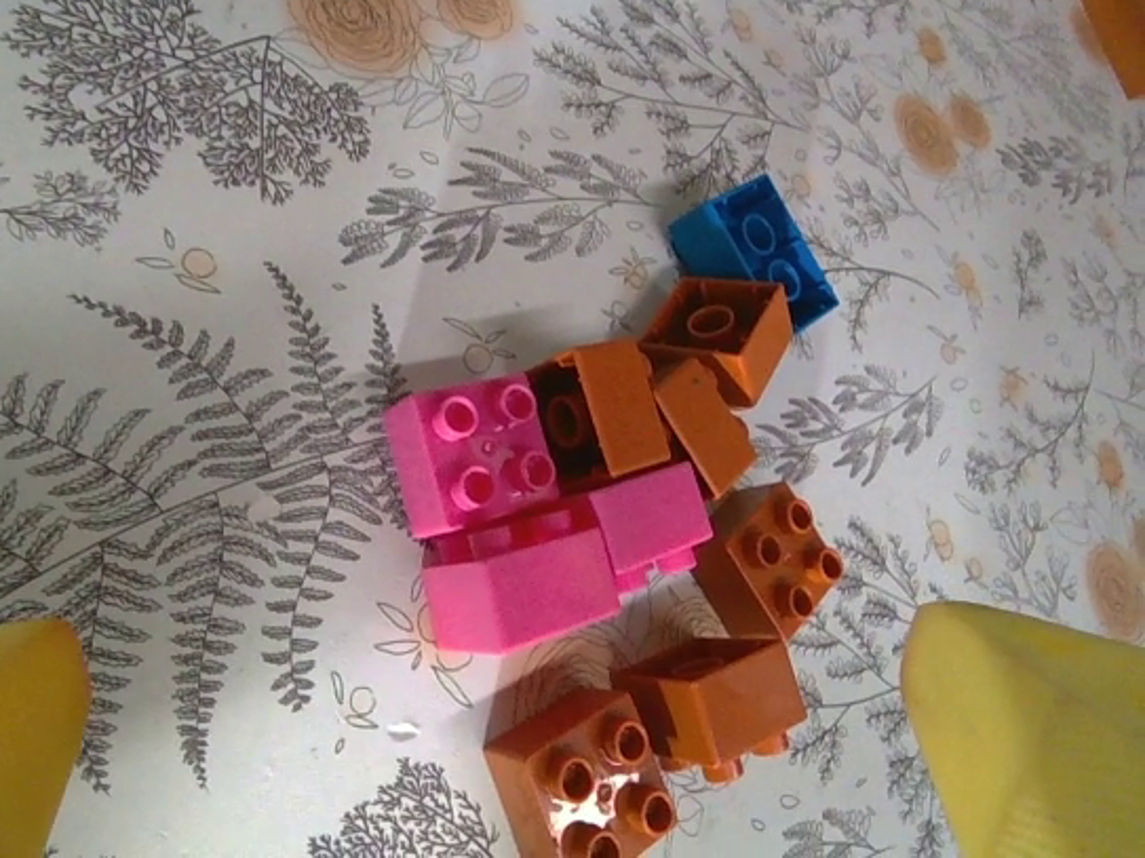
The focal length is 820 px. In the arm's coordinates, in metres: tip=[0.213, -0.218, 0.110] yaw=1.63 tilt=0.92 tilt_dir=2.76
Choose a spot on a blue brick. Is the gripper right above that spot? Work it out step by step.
Blue brick: pixel (739, 235)
Spot straight below the gripper: (273, 658)
Offset right in the image ≈ 0.126 m
Offset up in the image ≈ 0.118 m
Image right, in the arm's axes = (cos(yaw), sin(yaw)) = (cos(1.63), sin(1.63)) = (-0.059, 0.998)
Image up, in the arm's axes = (-sin(yaw), cos(yaw)) = (-0.998, -0.059)
Move = offset right × image right + offset up × image up = 0.126 × (-0.059, 0.998) + 0.118 × (-0.998, -0.059) = (-0.125, 0.119) m
Goal = tip + move = (0.213, -0.218) + (-0.125, 0.119) = (0.088, -0.099) m
Length of the move = √((-0.125)² + 0.119²) = 0.173 m
Lined up (within 0.02 m)? 0.173 ≥ 0.02, so no
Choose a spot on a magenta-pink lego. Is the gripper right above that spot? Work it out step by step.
Magenta-pink lego: pixel (467, 445)
Spot straight below the gripper: (273, 658)
Offset right in the image ≈ 0.036 m
Offset up in the image ≈ 0.045 m
Image right, in the arm's axes = (cos(yaw), sin(yaw)) = (cos(1.63), sin(1.63)) = (-0.059, 0.998)
Image up, in the arm's axes = (-sin(yaw), cos(yaw)) = (-0.998, -0.059)
Move = offset right × image right + offset up × image up = 0.036 × (-0.059, 0.998) + 0.045 × (-0.998, -0.059) = (-0.047, 0.033) m
Goal = tip + move = (0.213, -0.218) + (-0.047, 0.033) = (0.166, -0.185) m
Length of the move = √((-0.047)² + 0.033²) = 0.057 m
Lined up (within 0.02 m)? 0.057 ≥ 0.02, so no
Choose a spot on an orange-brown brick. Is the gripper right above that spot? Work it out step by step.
Orange-brown brick: pixel (576, 772)
Spot straight below the gripper: (273, 658)
Offset right in the image ≈ 0.062 m
Offset up in the image ≈ -0.025 m
Image right, in the arm's axes = (cos(yaw), sin(yaw)) = (cos(1.63), sin(1.63)) = (-0.059, 0.998)
Image up, in the arm's axes = (-sin(yaw), cos(yaw)) = (-0.998, -0.059)
Move = offset right × image right + offset up × image up = 0.062 × (-0.059, 0.998) + (-0.025) × (-0.998, -0.059) = (0.021, 0.063) m
Goal = tip + move = (0.213, -0.218) + (0.021, 0.063) = (0.234, -0.155) m
Length of the move = √(0.021² + 0.063²) = 0.066 m
Lined up (within 0.02 m)? 0.066 ≥ 0.02, so no
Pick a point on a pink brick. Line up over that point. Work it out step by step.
Pink brick: pixel (650, 515)
Spot straight below the gripper: (273, 658)
Offset right in the image ≈ 0.077 m
Offset up in the image ≈ 0.030 m
Image right, in the arm's axes = (cos(yaw), sin(yaw)) = (cos(1.63), sin(1.63)) = (-0.059, 0.998)
Image up, in the arm's axes = (-sin(yaw), cos(yaw)) = (-0.998, -0.059)
Move = offset right × image right + offset up × image up = 0.077 × (-0.059, 0.998) + 0.030 × (-0.998, -0.059) = (-0.034, 0.075) m
Goal = tip + move = (0.213, -0.218) + (-0.034, 0.075) = (0.179, -0.143) m
Length of the move = √((-0.034)² + 0.075²) = 0.082 m
Lined up to begin with (within 0.02 m)? 0.082 ≥ 0.02, so no
